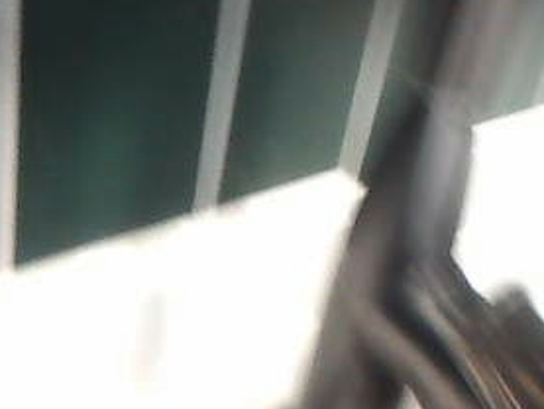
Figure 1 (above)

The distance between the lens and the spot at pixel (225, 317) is thirty-four centimetres.
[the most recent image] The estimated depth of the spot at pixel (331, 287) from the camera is twenty-eight centimetres.
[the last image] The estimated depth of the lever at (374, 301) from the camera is twenty-seven centimetres.
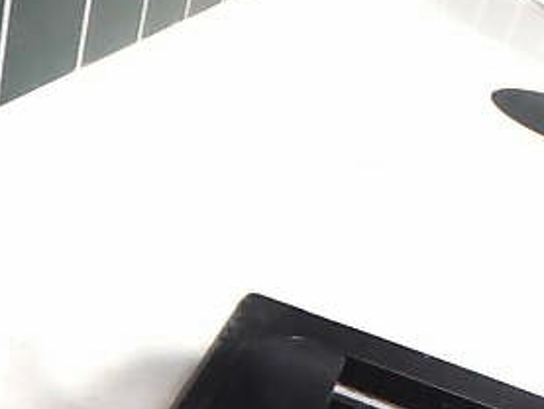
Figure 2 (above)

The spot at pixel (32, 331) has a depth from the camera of thirty-five centimetres.
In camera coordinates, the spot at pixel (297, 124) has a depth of sixty-five centimetres.
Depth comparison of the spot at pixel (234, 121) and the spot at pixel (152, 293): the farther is the spot at pixel (234, 121).
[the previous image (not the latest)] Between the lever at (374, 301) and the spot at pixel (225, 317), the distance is nine centimetres.
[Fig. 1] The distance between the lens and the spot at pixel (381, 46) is thirty-five centimetres.
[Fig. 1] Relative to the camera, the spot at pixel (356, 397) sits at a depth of twenty-eight centimetres.
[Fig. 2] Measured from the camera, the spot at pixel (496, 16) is one hundred twenty-three centimetres away.
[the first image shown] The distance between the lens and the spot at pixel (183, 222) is thirty-two centimetres.
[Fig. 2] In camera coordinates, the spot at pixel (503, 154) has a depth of seventy-one centimetres.
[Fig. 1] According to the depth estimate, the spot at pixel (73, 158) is twenty-seven centimetres from the camera.
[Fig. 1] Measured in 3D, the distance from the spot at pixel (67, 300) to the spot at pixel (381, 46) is fifteen centimetres.
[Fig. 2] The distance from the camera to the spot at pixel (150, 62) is fifty-two centimetres.
